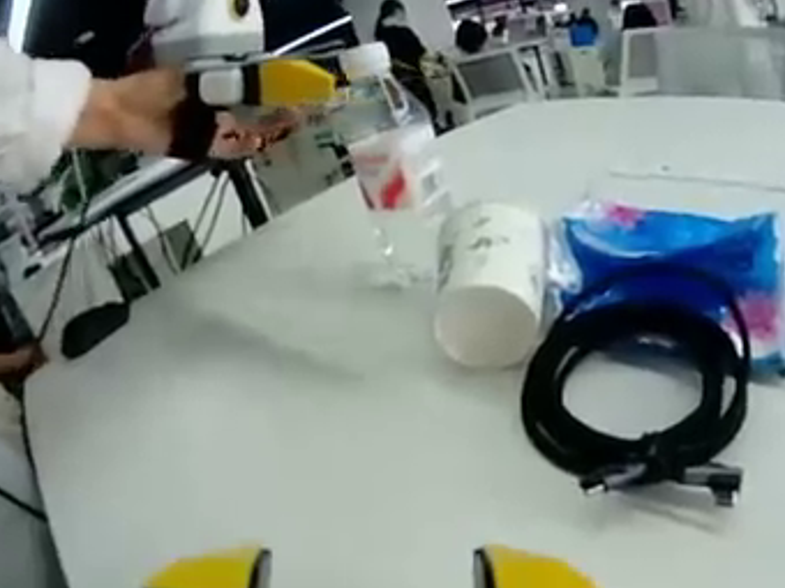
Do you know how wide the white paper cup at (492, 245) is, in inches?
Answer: 2.0 inches
